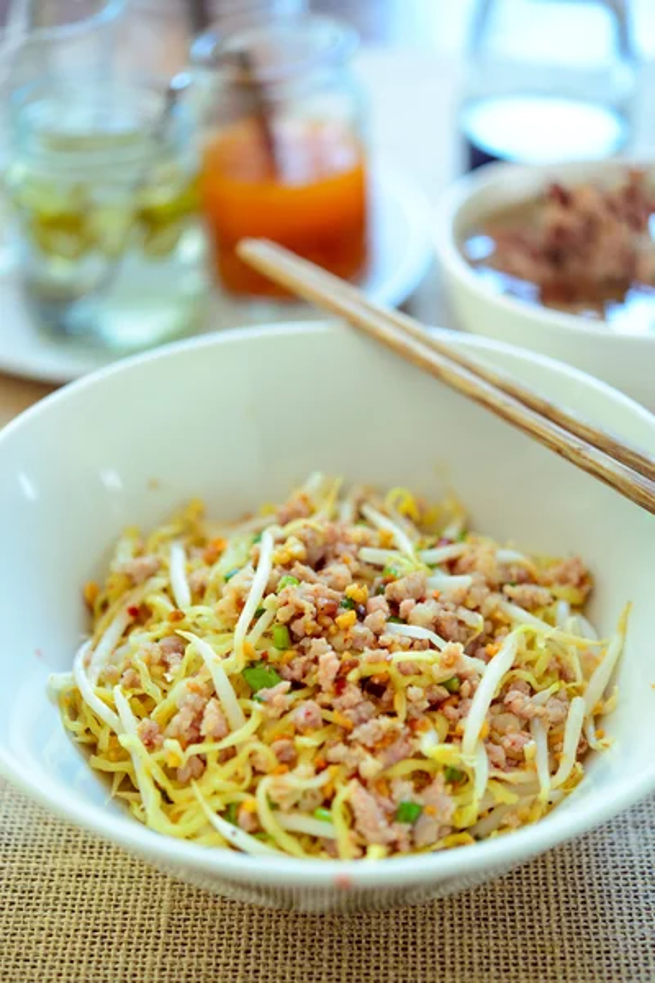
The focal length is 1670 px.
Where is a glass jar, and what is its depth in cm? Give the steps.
Location: (284, 146)
Endpoints: (274, 22), (280, 294)
Span in the image = sqrt((280 - 274)**2 + (294 - 22)**2) = 272 px
Actual span ~ 9.9 cm
Depth = focal length * actual span / span in the image = 1670 * 9.9 / 272 = 60.8 cm
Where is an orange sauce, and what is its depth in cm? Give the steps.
Location: (285, 197)
Endpoints: (200, 192), (365, 200)
Span in the image = sqrt((365 - 200)**2 + (200 - 192)**2) = 165 px
Actual span ~ 6.0 cm
Depth = focal length * actual span / span in the image = 1670 * 6.0 / 165 = 60.7 cm
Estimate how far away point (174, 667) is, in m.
0.446
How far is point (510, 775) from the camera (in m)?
0.426
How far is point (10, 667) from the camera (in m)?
0.438
